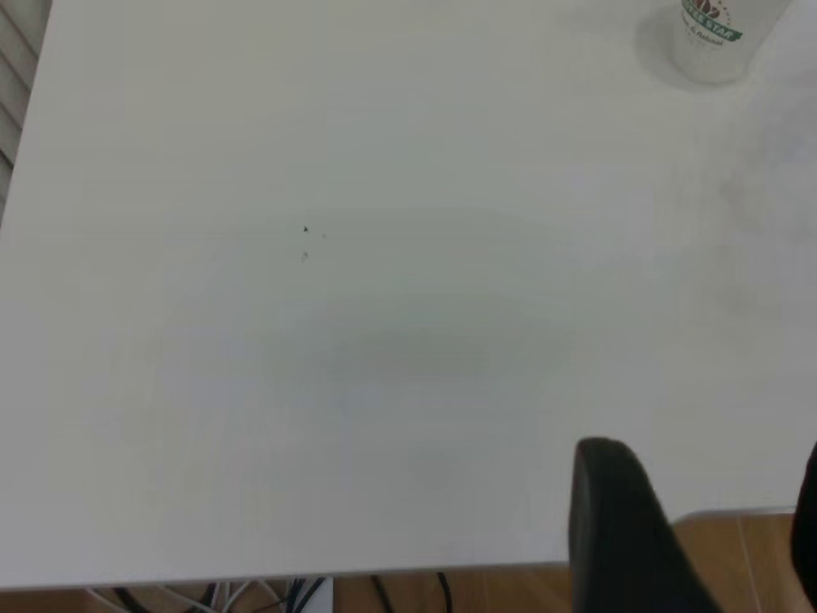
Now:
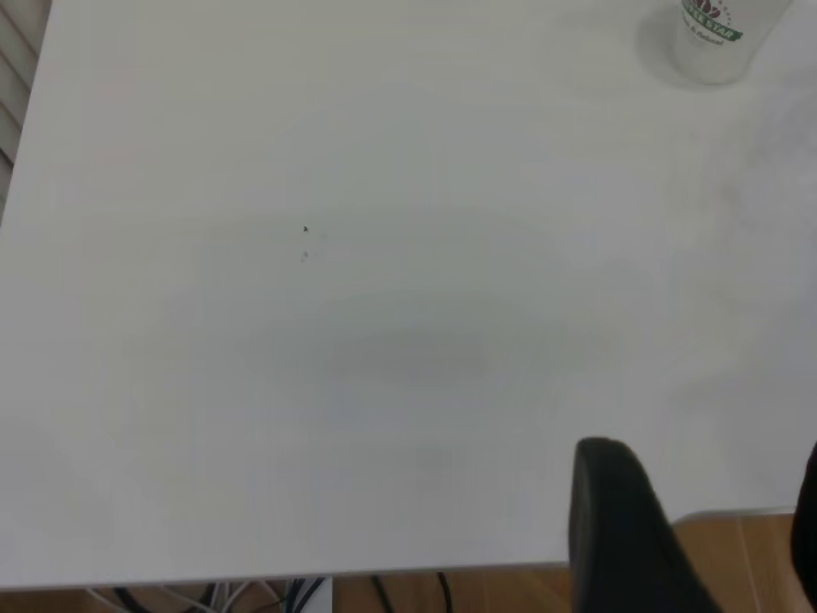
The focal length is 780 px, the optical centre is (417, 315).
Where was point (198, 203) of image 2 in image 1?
[197, 204]
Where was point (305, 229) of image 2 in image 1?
[305, 229]
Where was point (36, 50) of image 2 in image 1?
[36, 51]
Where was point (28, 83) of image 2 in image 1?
[28, 85]
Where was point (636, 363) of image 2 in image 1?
[635, 363]
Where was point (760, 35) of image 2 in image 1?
[759, 35]
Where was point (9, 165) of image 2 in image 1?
[9, 166]
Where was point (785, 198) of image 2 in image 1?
[785, 198]
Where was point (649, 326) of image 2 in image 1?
[648, 326]
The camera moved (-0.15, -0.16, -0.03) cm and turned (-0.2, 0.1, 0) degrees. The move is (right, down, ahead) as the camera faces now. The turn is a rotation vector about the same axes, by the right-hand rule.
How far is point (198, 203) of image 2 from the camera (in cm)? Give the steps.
In image 1: (197, 204)
Lens distortion: small
With the camera's turn undone = (197, 204) rotated by (0.2, -0.1, 0) degrees = (195, 201)
Disparity in x = 195 - 198 = -3 px, too small to triangulate
Depth by eye ≈ 56.0 cm
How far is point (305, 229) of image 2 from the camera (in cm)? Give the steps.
In image 1: (305, 229)
Lens distortion: small
With the camera's turn undone = (305, 229) rotated by (0.2, -0.1, 0) degrees = (304, 226)
Disparity in y = 226 - 229 = -3 px, too small to triangulate
Depth by eye ≈ 54.9 cm
